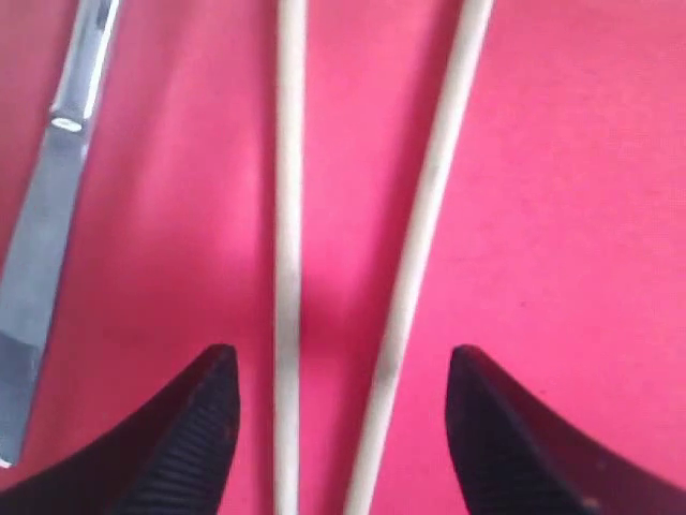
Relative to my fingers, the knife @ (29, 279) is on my left.
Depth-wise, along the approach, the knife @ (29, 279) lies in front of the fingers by 35 millimetres.
